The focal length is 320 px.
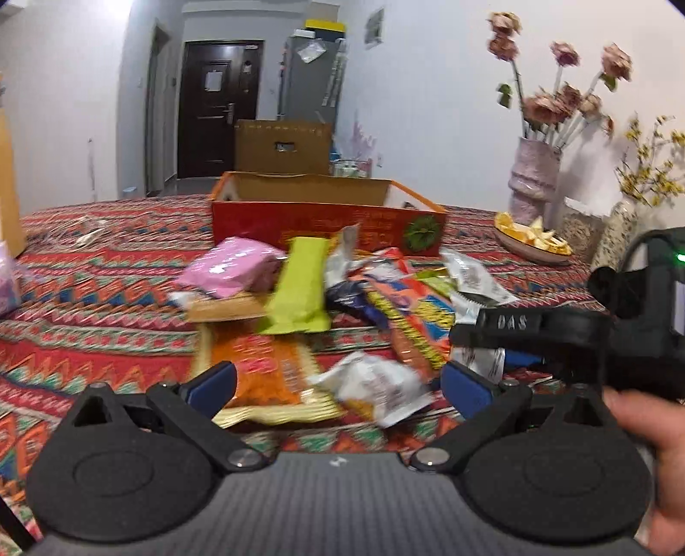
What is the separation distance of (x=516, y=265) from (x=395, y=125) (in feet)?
4.935

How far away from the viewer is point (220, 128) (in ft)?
13.147

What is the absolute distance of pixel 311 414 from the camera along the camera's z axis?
18.4 cm

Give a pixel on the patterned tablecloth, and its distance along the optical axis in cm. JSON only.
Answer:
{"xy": [84, 300], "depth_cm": 25.6}

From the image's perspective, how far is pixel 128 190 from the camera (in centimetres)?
233.3

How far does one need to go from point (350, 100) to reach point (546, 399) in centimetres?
282.5

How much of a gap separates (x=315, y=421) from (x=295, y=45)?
316.6 centimetres

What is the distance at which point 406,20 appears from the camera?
142.3 cm

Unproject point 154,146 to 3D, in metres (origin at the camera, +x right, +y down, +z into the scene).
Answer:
(-2.252, -1.590, 3.163)

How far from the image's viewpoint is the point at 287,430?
0.591ft

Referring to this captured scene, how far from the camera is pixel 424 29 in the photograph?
1268 mm

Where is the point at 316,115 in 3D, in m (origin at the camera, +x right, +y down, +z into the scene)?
(-0.243, -1.542, 2.787)

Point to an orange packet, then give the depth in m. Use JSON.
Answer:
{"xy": [261, 373], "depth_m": 0.206}

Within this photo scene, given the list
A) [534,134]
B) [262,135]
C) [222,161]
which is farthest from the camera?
[222,161]

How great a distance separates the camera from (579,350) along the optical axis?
12.8 centimetres

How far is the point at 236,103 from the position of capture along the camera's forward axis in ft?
12.855

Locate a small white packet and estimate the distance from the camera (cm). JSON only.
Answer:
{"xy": [377, 386], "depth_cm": 18.6}

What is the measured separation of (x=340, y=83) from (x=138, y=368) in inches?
122.58

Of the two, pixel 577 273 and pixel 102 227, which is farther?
pixel 577 273

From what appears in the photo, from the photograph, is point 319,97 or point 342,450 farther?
point 319,97
